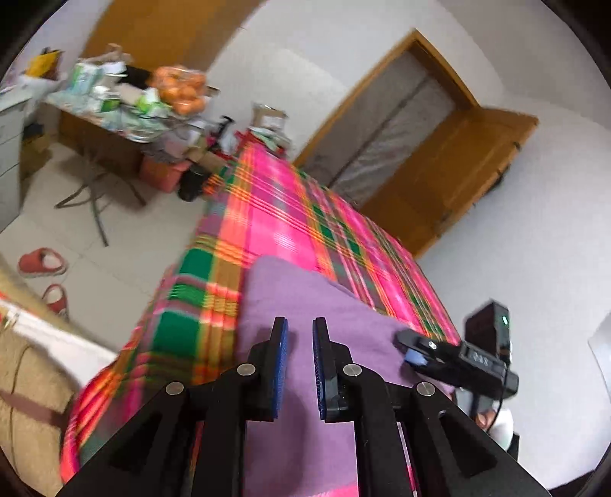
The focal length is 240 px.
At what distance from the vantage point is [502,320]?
0.20 meters

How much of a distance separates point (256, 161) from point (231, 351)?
44.5 centimetres

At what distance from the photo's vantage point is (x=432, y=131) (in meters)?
1.74

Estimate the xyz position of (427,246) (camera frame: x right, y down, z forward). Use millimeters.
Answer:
(733, -101, 1269)

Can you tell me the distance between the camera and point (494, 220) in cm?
111.1

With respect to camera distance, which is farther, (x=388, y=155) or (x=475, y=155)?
(x=388, y=155)

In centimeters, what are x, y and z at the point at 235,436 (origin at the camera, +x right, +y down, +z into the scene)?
(-1.8, 4.6, 4.8)

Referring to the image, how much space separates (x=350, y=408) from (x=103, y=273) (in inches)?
41.46

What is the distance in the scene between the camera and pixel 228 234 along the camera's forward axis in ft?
0.83

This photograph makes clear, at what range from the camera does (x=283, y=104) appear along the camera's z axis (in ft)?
4.60

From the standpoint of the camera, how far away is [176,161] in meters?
1.18

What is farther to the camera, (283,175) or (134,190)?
(134,190)

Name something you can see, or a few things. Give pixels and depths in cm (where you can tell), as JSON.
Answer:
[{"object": "cluttered wooden bench", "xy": [102, 130]}, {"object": "soft purple knitted garment", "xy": [305, 306], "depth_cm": 18.6}]

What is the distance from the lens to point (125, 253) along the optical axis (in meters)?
0.84

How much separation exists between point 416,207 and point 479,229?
1.588ft

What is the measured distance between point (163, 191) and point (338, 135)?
1.46 m

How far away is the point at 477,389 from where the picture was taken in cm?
17.6

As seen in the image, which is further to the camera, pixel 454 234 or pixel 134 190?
pixel 454 234
